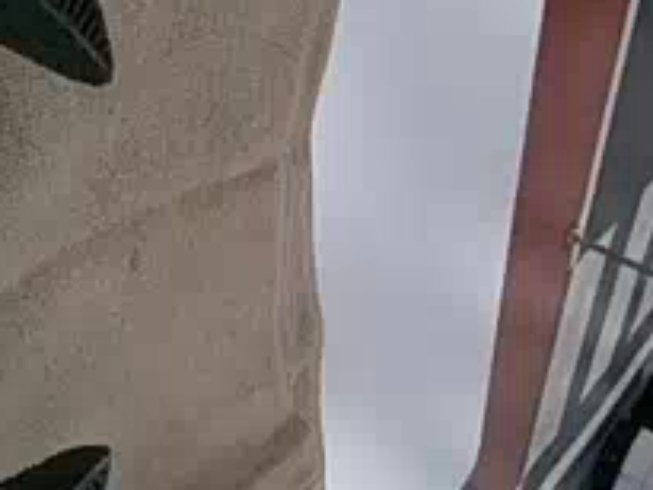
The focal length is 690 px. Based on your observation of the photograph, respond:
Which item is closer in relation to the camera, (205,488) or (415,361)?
(205,488)

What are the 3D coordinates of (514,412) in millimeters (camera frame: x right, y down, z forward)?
(1058, 940, 3770)

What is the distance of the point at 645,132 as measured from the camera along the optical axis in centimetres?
352.3

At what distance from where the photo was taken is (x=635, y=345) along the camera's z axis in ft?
18.691

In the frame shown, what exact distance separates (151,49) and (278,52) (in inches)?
2.34

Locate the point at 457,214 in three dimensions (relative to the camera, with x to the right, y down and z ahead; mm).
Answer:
(100, -23, 517)

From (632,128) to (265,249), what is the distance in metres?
3.433

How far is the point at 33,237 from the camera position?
0.827ft

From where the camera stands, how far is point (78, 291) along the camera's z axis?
28.0cm

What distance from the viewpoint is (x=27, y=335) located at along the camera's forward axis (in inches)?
10.59

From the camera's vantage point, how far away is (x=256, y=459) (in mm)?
429

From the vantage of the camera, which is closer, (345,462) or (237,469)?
(237,469)

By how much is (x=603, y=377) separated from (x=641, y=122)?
253.5cm

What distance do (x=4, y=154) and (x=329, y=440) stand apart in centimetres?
35.2

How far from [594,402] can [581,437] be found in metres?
0.418

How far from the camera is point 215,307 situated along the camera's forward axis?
339 millimetres

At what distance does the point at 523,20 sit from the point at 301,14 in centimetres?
23.8

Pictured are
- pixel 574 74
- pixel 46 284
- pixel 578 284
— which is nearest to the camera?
pixel 46 284

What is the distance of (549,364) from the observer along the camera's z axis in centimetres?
396.0

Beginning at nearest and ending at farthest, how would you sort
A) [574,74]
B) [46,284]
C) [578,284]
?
1. [46,284]
2. [574,74]
3. [578,284]

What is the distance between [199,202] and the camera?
30.7 centimetres

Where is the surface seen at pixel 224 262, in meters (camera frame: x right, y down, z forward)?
(-0.047, 0.009, 0.333)
